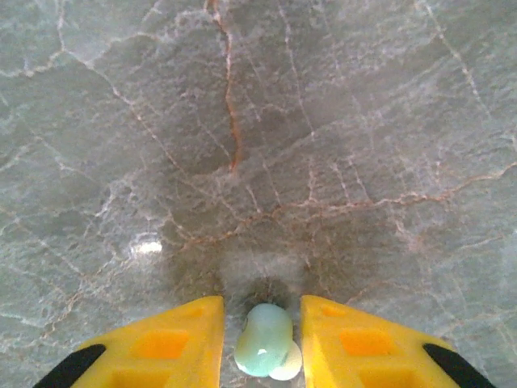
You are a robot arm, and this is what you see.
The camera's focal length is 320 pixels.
> In 3D, how far are the fingertips from the small mint-green earbud located at (x=265, y=340)? I need it in m. Round it.
0.01 m
